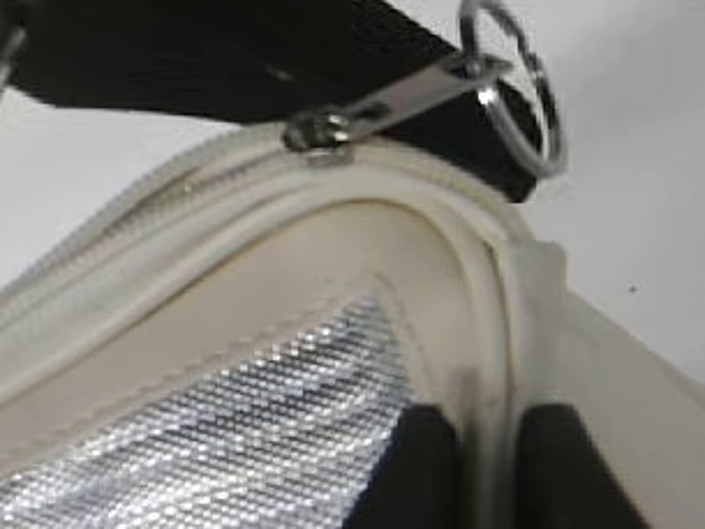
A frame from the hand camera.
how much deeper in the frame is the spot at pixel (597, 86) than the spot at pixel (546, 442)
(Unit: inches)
6.6 inches

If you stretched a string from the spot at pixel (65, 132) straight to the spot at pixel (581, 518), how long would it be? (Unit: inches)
12.1 inches

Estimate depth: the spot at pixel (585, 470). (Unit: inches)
3.9 inches

